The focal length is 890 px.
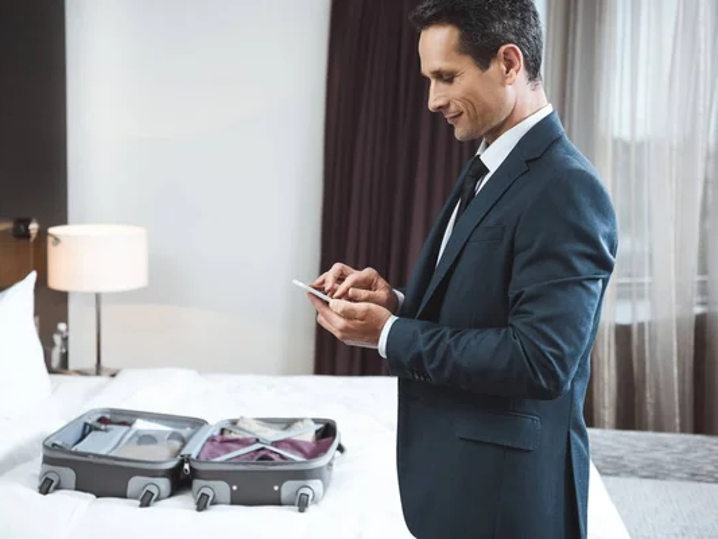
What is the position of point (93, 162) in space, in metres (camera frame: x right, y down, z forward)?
(-1.29, -0.52, 4.30)

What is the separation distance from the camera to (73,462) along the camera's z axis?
86.0 inches

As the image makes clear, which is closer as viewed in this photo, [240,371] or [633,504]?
[633,504]

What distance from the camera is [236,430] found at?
2.43m

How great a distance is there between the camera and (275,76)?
4.27 meters

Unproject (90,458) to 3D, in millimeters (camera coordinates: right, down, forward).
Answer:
(-665, 469, 2199)

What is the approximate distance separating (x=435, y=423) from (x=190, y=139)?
3180 mm

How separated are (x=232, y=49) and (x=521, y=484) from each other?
11.0ft

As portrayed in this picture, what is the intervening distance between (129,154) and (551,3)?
2.08 metres

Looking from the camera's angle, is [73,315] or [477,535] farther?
[73,315]

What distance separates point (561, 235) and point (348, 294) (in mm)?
413

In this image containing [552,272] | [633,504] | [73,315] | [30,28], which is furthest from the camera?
[73,315]

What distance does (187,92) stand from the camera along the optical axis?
4.29m

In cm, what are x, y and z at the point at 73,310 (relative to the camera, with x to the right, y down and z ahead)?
(-142, 20, 440)

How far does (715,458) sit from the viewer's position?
3.23m

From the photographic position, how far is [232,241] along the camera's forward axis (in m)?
4.36

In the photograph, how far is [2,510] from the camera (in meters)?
2.04

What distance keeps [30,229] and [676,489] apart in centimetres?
270

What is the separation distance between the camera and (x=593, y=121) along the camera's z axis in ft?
12.8

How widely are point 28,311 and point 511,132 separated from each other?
6.86 ft

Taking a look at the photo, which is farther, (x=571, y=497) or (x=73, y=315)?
(x=73, y=315)

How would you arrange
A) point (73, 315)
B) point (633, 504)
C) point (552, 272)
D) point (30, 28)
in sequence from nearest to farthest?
point (552, 272) → point (633, 504) → point (30, 28) → point (73, 315)

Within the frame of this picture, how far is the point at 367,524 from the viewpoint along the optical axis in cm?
207
